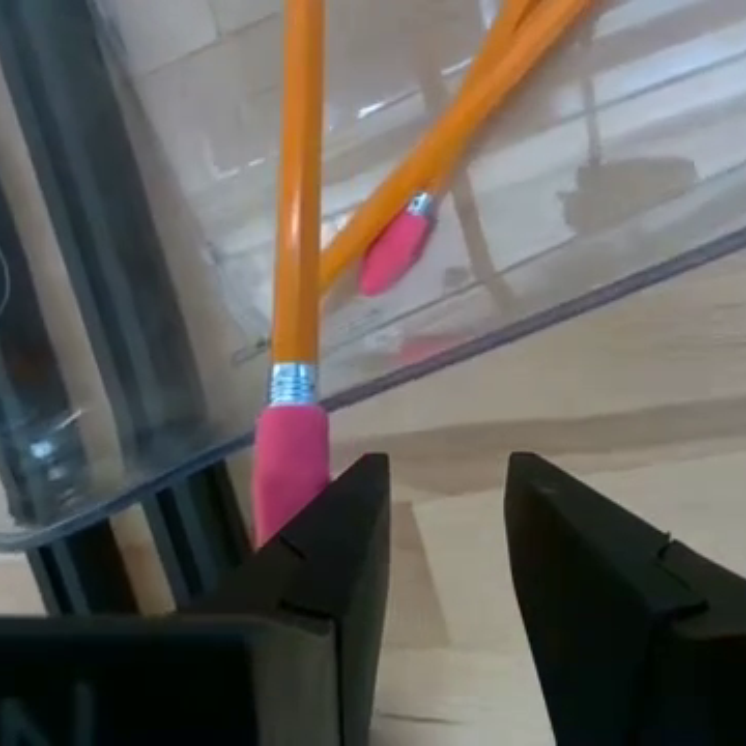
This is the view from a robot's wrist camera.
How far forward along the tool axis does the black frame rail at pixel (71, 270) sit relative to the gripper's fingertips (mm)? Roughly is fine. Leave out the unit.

100

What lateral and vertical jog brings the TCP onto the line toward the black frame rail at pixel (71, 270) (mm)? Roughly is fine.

103 left, then 18 up

